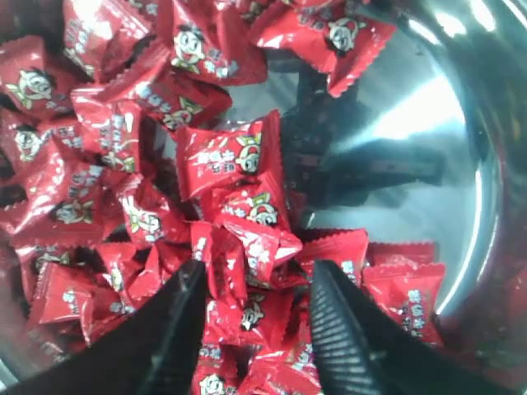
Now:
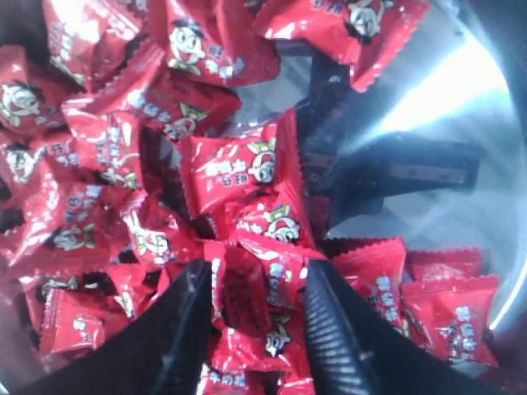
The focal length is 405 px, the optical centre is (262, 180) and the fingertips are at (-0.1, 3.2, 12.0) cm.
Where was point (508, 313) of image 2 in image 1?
[453, 298]
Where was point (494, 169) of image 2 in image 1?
[447, 173]
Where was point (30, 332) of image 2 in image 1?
[20, 303]
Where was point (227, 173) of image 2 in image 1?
[217, 161]
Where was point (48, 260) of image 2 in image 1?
[49, 231]
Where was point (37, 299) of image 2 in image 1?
[31, 271]
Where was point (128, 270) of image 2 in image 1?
[119, 248]
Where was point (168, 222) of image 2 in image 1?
[160, 204]
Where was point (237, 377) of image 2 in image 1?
[213, 350]
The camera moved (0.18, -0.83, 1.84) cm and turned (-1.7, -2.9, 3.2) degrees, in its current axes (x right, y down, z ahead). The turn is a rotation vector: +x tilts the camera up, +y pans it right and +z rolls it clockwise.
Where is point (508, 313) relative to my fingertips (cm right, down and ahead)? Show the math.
Same point in image 1: (453, 298)
Lens distortion: small
Without the rotation = (453, 298) rotated by (1.7, 2.9, -3.2) degrees = (483, 276)
Disparity in y = 276 - 313 = -37 px
Pixels from centre = 276 - 180 = 96 px
Depth = (focal length × move down - pixels from centre × move ahead) / disparity = (405 × (-0.83) - 96 × 1.84) / (-37) = (-336.15 - 176.64) / (-37) = -512.79 / (-37) = 13.9 cm
Right of the camera = (x - centre x) × depth / focal length = (508 - 262) × 13.9 / 405 = 8.4 cm
Down from the camera = (y - centre y) × depth / focal length = (313 - 180) × 13.9 / 405 = 4.6 cm
Offset = (right, down, depth) - fingertips = (8.4, 4.6, 13.9) - (-0.1, 3.2, 12.0) = (8.5, 1.4, 1.9) cm
Between the fingers? no
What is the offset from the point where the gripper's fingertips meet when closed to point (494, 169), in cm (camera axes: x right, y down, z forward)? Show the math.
Same point in image 1: (447, 173)
Lens distortion: small
Without the rotation = (447, 173) rotated by (1.7, 2.9, -3.2) degrees = (472, 149)
Disparity in x = 472 - 494 = -22 px
Pixels from centre = 472 - 262 = 210 px
Depth = (focal length × move right - pixels from centre × move ahead) / disparity = (405 × 0.18 - 210 × 1.84) / (-22) = (72.9 - 386.4) / (-22) = -313.5 / (-22) = 14.2 cm
Right of the camera = (x - centre x) × depth / focal length = (494 - 262) × 14.2 / 405 = 8.1 cm
Down from the camera = (y - centre y) × depth / focal length = (169 - 180) × 14.2 / 405 = -0.4 cm
Offset = (right, down, depth) - fingertips = (8.1, -0.4, 14.2) - (-0.1, 3.2, 12.0) = (8.2, -3.6, 2.2) cm
Between the fingers? no
